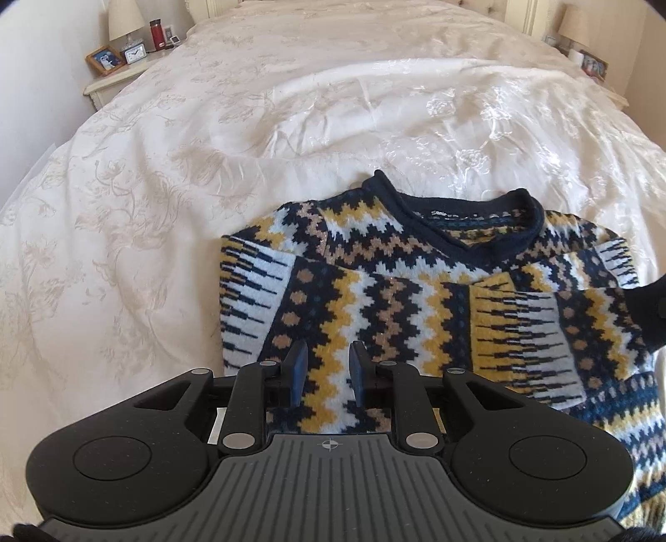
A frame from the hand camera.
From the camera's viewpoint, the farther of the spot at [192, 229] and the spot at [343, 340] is the spot at [192, 229].
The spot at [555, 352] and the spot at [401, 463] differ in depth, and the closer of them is the spot at [401, 463].
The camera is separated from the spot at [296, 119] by 0.359 m.
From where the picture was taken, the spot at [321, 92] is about 0.413 m away.
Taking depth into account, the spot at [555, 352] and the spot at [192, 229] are 0.335 m apart.
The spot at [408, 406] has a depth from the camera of 0.073 m.
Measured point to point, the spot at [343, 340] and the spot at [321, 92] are 0.384 m apart.
